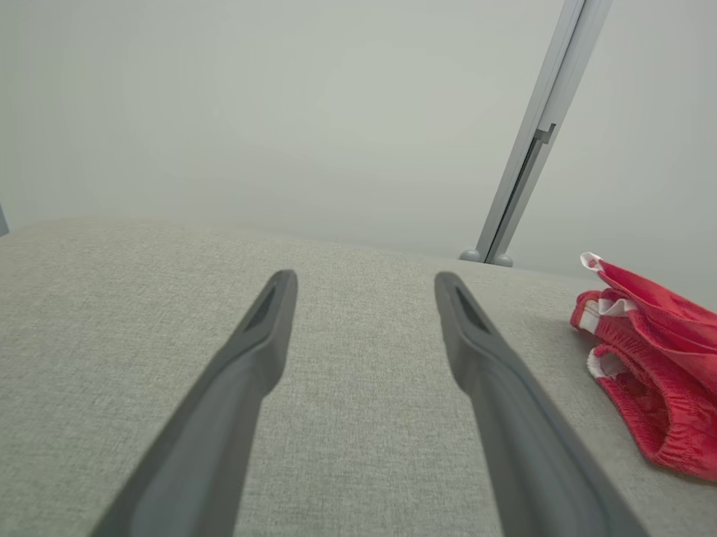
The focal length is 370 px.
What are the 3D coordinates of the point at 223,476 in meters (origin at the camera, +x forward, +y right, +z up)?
(0.064, -0.023, -0.036)

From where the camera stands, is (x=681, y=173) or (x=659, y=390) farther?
(x=681, y=173)

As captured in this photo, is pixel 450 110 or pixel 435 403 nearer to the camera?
pixel 435 403

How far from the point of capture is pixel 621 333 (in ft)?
0.787

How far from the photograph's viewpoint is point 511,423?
0.063 m

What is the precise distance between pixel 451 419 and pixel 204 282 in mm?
220

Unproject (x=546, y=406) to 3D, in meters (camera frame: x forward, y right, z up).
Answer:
(0.065, 0.034, -0.025)

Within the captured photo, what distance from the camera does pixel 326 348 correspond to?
0.851 feet

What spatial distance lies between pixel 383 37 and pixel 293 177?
0.904ft

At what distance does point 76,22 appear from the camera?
1.826 feet

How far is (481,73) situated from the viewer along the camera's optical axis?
0.560m

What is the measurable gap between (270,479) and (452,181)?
584 millimetres

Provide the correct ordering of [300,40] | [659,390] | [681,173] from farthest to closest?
[681,173], [300,40], [659,390]

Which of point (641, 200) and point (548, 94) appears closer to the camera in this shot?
point (548, 94)

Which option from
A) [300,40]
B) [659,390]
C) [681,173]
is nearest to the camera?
[659,390]

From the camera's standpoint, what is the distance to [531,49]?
1.763 ft

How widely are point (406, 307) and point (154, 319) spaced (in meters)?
0.193

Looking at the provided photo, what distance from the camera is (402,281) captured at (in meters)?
0.355

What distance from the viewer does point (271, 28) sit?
1.796 ft

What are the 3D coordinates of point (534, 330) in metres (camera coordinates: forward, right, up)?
(0.310, 0.153, -0.054)

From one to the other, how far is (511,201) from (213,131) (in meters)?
0.558

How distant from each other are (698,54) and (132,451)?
852mm

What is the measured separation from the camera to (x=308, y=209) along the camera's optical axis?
27.63 inches
